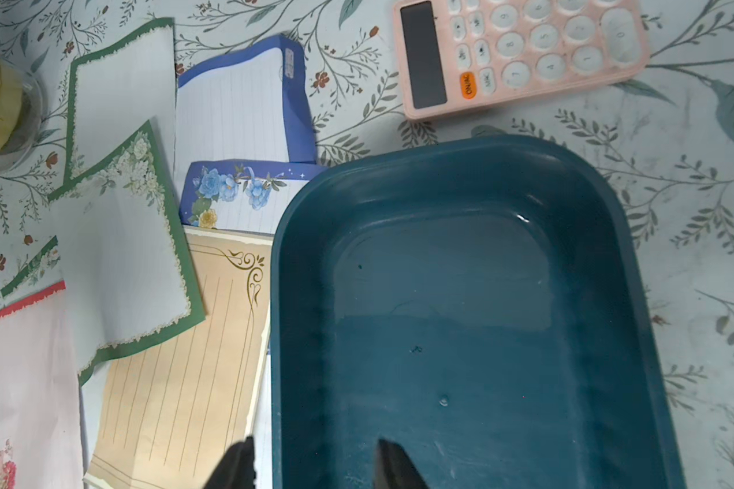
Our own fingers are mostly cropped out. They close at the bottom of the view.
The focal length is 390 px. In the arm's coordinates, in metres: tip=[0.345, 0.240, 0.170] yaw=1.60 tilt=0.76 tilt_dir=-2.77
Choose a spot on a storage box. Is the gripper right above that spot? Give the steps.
Storage box: at (472, 324)
Spot straight below the gripper: (398, 396)
Offset right in the picture ≈ 0.046 m
Offset up in the picture ≈ 0.040 m
Picture right, in the arm's axes = (cos(yaw), sin(yaw)) = (cos(1.60), sin(1.60)) = (-0.029, 1.000)
Picture up, in the arm's axes = (-sin(yaw), cos(yaw)) = (-1.000, -0.029)
Move = offset right × picture right + offset up × picture up = 0.046 × (-0.029, 1.000) + 0.040 × (-1.000, -0.029) = (-0.041, 0.045) m
New position = tip + move = (0.345, 0.240) + (-0.041, 0.045) = (0.304, 0.285) m
Distance to move = √((-0.041)² + 0.045²) = 0.061 m
Lined up (within 0.02 m)? 0.061 ≥ 0.02, so no
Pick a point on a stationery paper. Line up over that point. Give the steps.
Stationery paper: at (178, 383)
Spot straight below the gripper: (398, 396)
Offset right in the picture ≈ -0.157 m
Offset up in the picture ≈ 0.003 m
Picture right, in the arm's axes = (cos(yaw), sin(yaw)) = (cos(1.60), sin(1.60)) = (-0.029, 1.000)
Picture up, in the arm's axes = (-sin(yaw), cos(yaw)) = (-1.000, -0.029)
Move = offset right × picture right + offset up × picture up = -0.157 × (-0.029, 1.000) + 0.003 × (-1.000, -0.029) = (0.002, -0.157) m
New position = tip + move = (0.345, 0.240) + (0.002, -0.157) = (0.347, 0.083) m
Distance to move = √(0.002² + (-0.157)²) = 0.157 m
Already lined up (within 0.02 m)? 0.157 ≥ 0.02, so no
